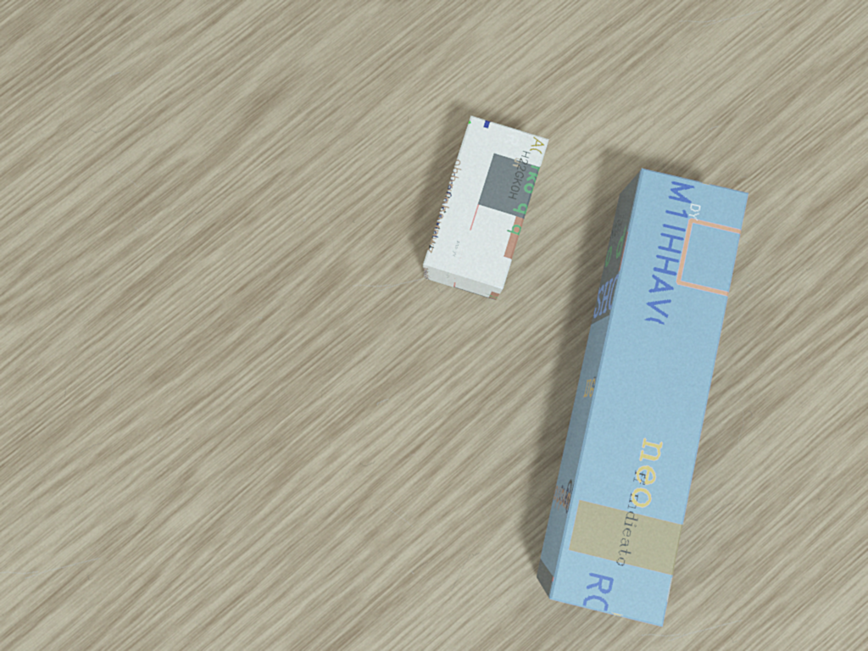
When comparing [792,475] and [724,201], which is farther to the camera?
[792,475]

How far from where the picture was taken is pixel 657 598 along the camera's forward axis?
0.286 m

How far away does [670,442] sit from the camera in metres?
0.292

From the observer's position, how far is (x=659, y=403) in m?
0.294

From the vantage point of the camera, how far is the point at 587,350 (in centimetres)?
33.1

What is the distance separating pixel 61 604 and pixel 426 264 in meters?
0.214

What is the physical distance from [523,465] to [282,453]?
0.347 feet

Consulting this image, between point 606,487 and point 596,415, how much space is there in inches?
1.10

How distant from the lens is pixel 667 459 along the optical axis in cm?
29.2

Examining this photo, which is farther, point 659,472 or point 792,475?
point 792,475

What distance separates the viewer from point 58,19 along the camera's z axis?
0.352 metres

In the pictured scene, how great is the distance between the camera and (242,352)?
335 mm

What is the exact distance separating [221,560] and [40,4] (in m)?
0.271

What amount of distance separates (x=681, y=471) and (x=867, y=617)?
0.387 feet

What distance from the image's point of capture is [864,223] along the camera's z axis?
0.341 m

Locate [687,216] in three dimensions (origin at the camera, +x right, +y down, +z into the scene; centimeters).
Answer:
(10.2, -4.4, 30.2)

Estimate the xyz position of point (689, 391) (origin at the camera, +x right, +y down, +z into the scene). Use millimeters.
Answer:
(100, 26, 294)

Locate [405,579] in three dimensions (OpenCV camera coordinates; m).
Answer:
(-0.012, 0.110, 0.324)

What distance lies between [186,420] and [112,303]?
63mm

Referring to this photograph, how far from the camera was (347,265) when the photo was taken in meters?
0.339
